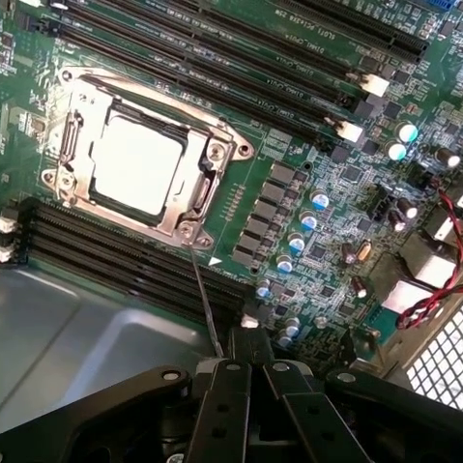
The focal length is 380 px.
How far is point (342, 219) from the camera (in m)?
0.200
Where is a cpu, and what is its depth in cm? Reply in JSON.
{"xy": [140, 159], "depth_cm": 19.2}
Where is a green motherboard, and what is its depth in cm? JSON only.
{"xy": [316, 156], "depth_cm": 18.7}
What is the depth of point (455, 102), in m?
0.169
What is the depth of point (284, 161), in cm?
19.0
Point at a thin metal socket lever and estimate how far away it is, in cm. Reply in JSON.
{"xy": [208, 308], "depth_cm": 22.6}
